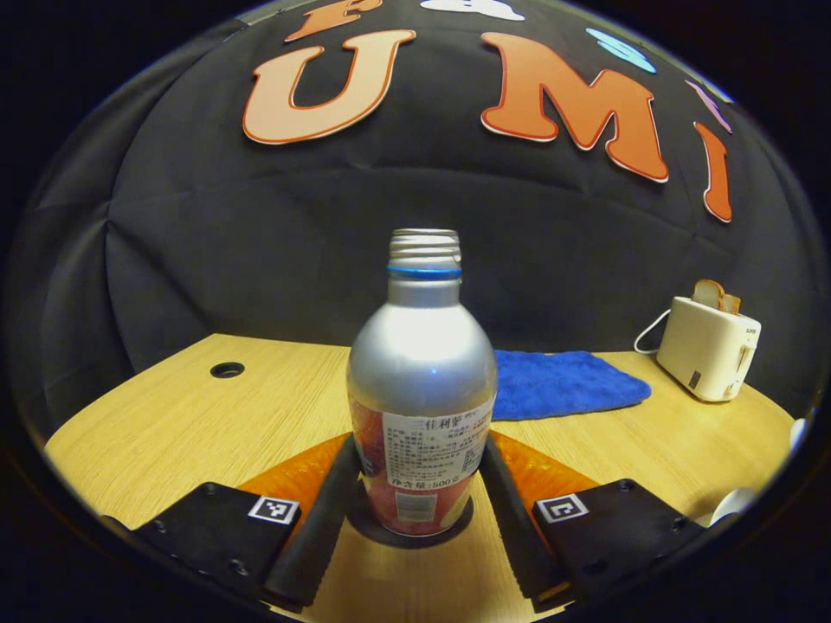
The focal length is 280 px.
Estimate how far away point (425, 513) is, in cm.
10.5
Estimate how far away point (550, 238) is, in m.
0.353
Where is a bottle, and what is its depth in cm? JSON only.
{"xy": [423, 373], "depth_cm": 8.4}
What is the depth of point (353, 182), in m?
0.328
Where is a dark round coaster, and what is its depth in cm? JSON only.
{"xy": [362, 520], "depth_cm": 12.8}
